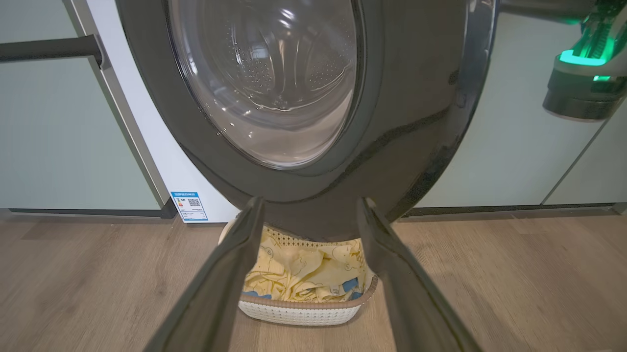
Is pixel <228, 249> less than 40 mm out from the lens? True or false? False
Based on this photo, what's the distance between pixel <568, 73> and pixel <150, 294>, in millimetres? 771 mm
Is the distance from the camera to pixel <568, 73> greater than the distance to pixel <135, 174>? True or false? False
